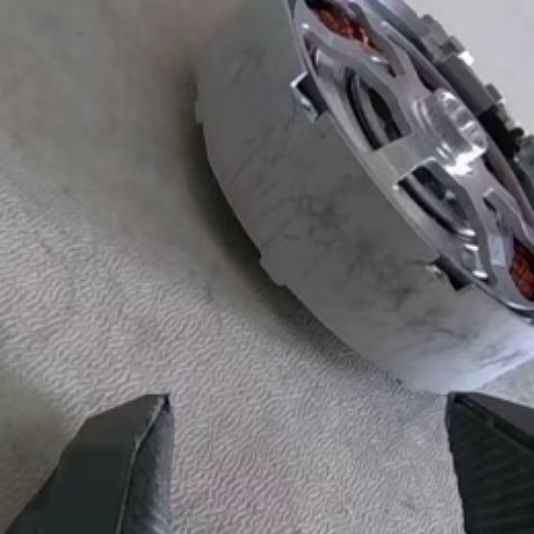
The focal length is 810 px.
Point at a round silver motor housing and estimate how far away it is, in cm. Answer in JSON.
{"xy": [380, 179], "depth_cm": 13.6}
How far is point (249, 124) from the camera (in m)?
0.149
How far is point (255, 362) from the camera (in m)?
0.148
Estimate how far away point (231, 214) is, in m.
0.167
